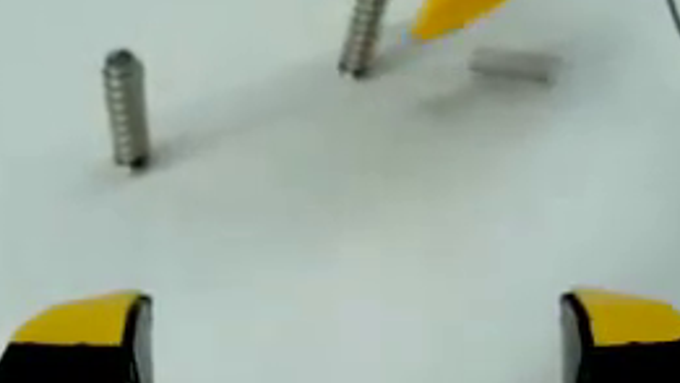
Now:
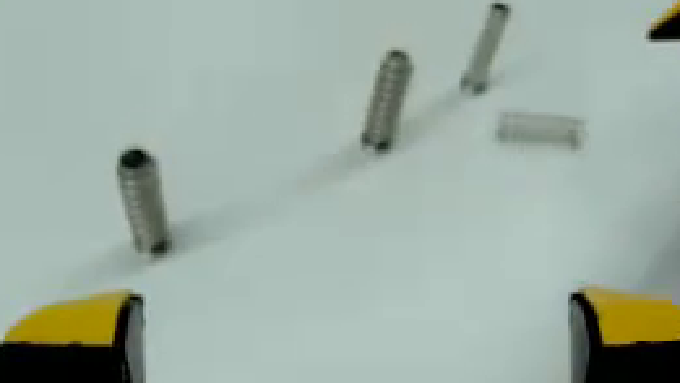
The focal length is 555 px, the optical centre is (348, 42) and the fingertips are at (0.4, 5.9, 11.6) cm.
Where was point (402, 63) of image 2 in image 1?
out of view
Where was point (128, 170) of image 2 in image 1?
[114, 73]
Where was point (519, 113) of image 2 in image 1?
[493, 47]
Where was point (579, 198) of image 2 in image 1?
[554, 139]
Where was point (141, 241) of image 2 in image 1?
[122, 153]
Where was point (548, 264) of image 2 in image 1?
[526, 211]
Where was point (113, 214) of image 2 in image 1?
[95, 126]
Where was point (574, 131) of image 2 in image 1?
[546, 68]
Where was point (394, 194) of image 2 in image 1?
[373, 123]
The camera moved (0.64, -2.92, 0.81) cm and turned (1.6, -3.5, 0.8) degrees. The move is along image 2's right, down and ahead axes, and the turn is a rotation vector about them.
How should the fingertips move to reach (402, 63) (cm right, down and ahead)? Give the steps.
In image 1: out of view, so can't triangulate
Estimated depth ≈ 25.0 cm
Right of the camera = (x - centre x) · depth / focal length = (402 - 348) · 25.0 / 555 = 2.4 cm
Down from the camera = (y - centre y) · depth / focal length = (63 - 42) · 25.0 / 555 = 0.9 cm
Offset = (right, down, depth) - fingertips = (2.4, 0.9, 25.0) - (0.4, 5.9, 11.6) = (2.0, -5.0, 13.4) cm
If I closed now, would that point be between the fingertips? no
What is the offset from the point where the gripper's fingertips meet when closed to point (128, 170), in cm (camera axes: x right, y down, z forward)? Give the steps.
In image 1: (114, 73)
Lens distortion: too large to triangulate
Estimated depth ≈ 17.8 cm
Right of the camera ≈ -7.6 cm
Down from the camera ≈ 4.5 cm
Offset = (right, down, depth) - fingertips = (-7.6, 4.5, 17.8) - (0.4, 5.9, 11.6) = (-8.0, -1.4, 6.2) cm
If I closed now, would that point be between the fingertips? no
